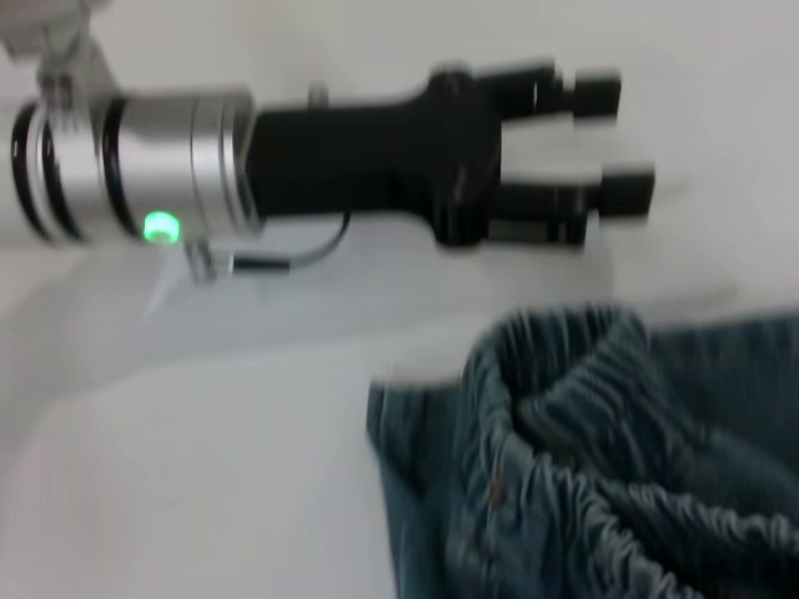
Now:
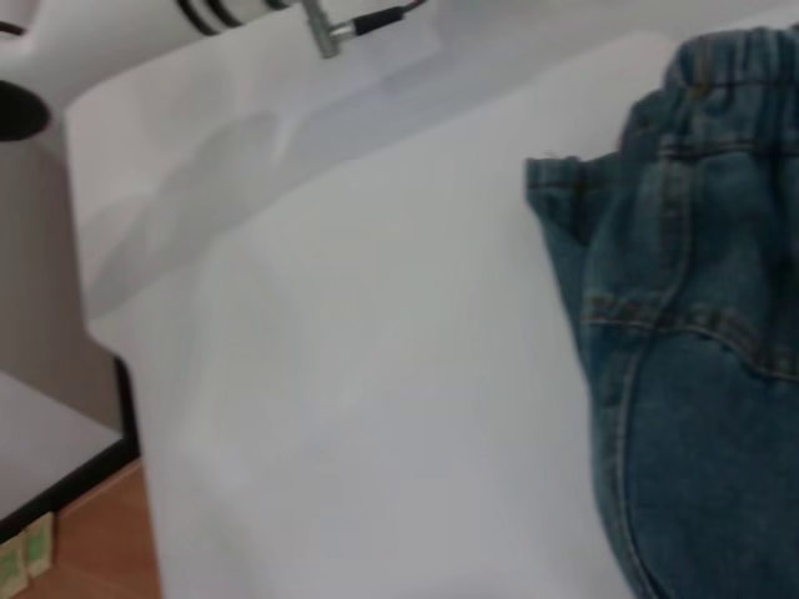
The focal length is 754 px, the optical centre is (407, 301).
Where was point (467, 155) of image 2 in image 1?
[323, 333]
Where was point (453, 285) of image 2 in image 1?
[290, 486]
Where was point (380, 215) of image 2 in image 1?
[225, 385]
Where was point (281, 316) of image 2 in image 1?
[103, 490]
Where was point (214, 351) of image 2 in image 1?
[24, 519]
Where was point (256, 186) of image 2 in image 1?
[98, 321]
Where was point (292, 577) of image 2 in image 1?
out of view
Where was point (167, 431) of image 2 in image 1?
out of view
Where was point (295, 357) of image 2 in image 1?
[112, 544]
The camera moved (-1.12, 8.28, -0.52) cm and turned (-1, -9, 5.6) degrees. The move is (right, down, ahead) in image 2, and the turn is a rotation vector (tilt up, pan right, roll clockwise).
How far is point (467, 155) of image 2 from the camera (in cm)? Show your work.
Match in image 1: (323, 333)
Lens distortion: small
Corrected for the turn = (323, 333) rotated by (1, 9, -5.6) degrees = (444, 322)
Parallax in y = 322 - 155 = 167 px
Pixels from centre = 322 - 301 = 21 px
Depth = (focal length * move down - pixels from centre * move ahead) / parallax = (754 * 8.28 - 21 * (-0.52)) / 167 = (6243.12 - (-10.92)) / 167 = 6254.04 / 167 = 37.4 cm
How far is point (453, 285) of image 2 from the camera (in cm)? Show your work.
Match in image 1: (290, 486)
Lens distortion: small
Corrected for the turn = (290, 486) rotated by (1, 9, -5.6) degrees = (427, 475)
Parallax in y = 475 - 285 = 190 px
Pixels from centre = 475 - 301 = 174 px
Depth = (focal length * move down - pixels from centre * move ahead) / parallax = (754 * 8.28 - 174 * (-0.52)) / 190 = (6243.12 - (-90.48)) / 190 = 6333.6 / 190 = 33.3 cm
